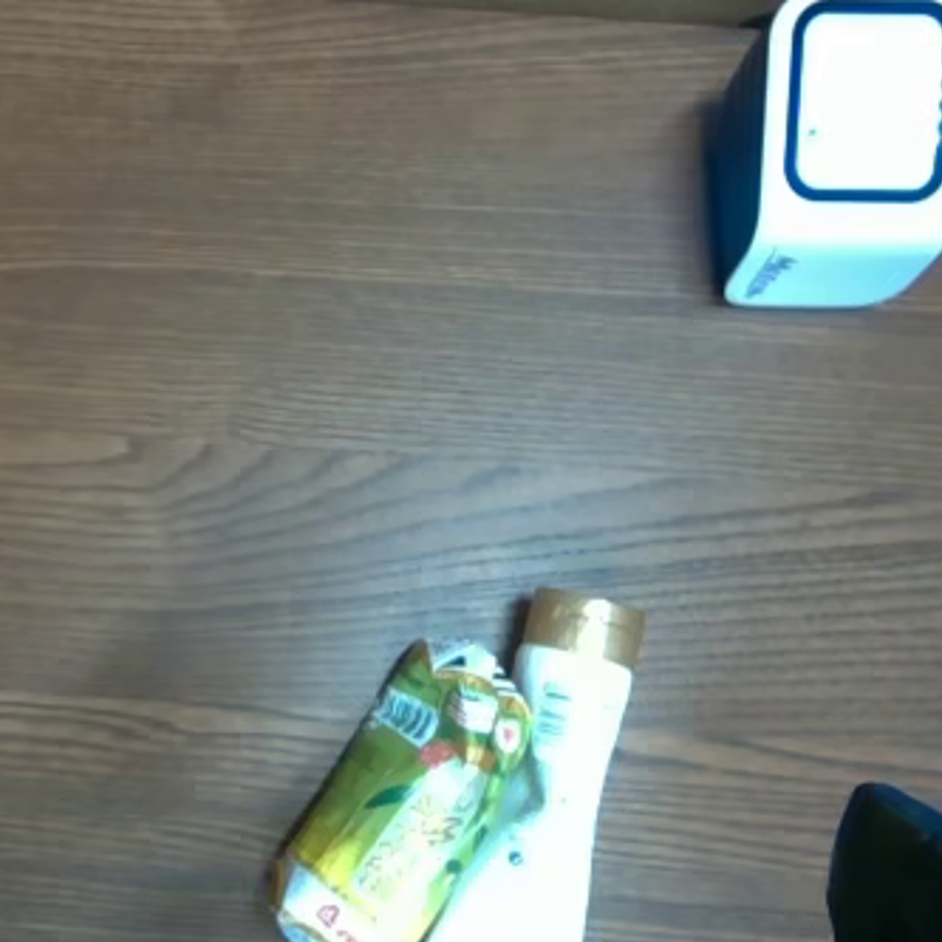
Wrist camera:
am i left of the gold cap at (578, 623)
Yes.
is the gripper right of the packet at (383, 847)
No.
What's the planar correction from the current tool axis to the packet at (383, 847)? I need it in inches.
Right: 0.7 in; down: 8.0 in.
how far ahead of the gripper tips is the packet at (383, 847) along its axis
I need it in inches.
7.7 in.
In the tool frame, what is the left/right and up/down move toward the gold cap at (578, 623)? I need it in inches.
Right: 3.9 in; down: 5.3 in.
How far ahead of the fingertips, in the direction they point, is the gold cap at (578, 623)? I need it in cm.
24.8 cm.
